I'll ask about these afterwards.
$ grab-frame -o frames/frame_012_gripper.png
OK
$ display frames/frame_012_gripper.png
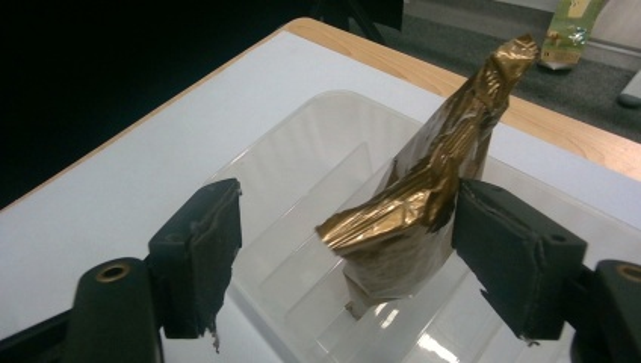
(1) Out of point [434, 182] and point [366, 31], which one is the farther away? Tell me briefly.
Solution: Looks like point [366, 31].
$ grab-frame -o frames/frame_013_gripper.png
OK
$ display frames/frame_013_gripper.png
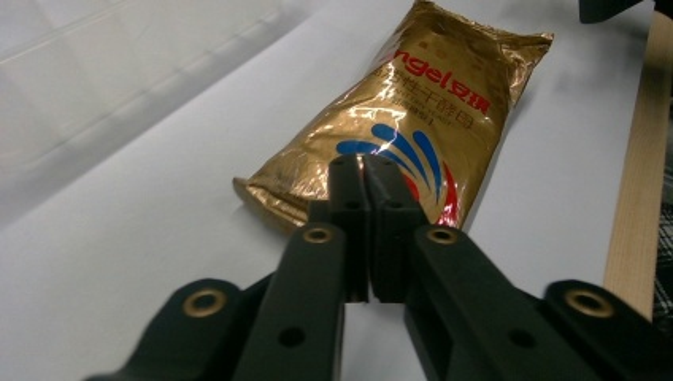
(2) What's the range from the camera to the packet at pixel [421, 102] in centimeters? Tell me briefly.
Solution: Close to 15.9cm.
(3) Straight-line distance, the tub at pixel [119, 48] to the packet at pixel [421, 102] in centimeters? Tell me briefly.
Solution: About 14.5cm.
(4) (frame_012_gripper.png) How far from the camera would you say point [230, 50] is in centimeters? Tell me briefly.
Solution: 54.8cm or so.
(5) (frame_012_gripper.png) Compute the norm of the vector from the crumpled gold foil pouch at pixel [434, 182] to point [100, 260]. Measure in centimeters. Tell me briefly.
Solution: About 32.1cm.
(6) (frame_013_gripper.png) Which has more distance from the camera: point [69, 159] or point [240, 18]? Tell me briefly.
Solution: Point [240, 18] lies farther out.
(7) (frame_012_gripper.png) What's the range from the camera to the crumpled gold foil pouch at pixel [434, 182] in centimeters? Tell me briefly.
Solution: Approximately 7.5cm.
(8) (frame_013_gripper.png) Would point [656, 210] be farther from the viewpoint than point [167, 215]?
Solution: Yep
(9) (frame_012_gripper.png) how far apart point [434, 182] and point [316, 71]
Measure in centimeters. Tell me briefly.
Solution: I get 36.5cm.
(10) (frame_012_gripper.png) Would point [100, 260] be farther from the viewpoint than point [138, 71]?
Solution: Nope
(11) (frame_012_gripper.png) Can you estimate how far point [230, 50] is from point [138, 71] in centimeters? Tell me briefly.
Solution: ~15.6cm
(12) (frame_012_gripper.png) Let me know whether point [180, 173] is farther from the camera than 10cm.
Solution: Yep
